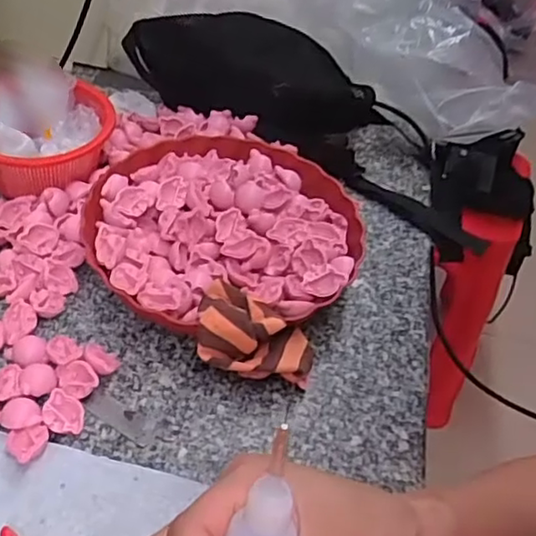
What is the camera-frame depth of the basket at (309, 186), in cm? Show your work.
Edge pixels: (82, 234), (364, 234)
Actual size parallel to the image plane ≈ 26.3 cm
Apparent size = 364 − 82 = 282 px
Focal length ≈ 610 px
Distance = focal length × actual size ÷ apparent size = 610 × 26.3 ÷ 282 = 56.9 cm
